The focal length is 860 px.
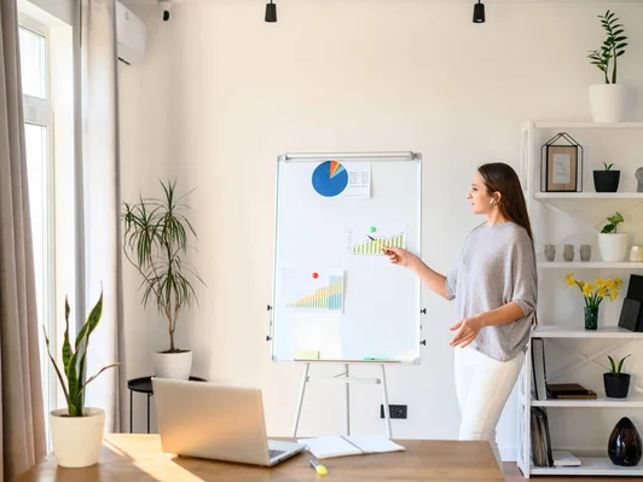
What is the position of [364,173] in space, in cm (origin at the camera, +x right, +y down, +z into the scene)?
(22, -34, 435)

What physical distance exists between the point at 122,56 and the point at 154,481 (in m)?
2.93

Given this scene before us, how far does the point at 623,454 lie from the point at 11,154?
349 cm

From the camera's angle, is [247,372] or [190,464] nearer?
[190,464]

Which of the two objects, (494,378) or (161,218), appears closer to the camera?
(494,378)

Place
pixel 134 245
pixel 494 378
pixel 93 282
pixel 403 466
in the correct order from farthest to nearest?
1. pixel 134 245
2. pixel 93 282
3. pixel 494 378
4. pixel 403 466

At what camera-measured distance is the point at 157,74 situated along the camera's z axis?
498cm

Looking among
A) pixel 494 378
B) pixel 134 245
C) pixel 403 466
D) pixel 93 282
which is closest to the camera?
pixel 403 466

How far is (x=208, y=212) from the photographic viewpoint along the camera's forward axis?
4983 millimetres

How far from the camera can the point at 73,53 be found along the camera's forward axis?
4137 mm

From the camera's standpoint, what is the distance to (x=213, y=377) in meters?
5.01

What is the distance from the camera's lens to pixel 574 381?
4.92 meters

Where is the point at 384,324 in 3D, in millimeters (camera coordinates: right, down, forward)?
(311, 409, 4228)

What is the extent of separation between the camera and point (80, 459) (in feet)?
7.87

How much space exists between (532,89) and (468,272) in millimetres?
1783

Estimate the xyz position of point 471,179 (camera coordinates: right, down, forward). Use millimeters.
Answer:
(853, -350, 4882)

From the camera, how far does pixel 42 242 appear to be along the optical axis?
413cm

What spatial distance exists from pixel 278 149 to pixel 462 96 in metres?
1.09

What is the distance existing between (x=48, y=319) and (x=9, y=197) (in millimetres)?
1310

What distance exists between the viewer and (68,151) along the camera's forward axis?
415 cm

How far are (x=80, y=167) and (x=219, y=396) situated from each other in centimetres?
218

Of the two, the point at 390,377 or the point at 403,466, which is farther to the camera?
the point at 390,377

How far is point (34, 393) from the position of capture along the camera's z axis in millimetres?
3218
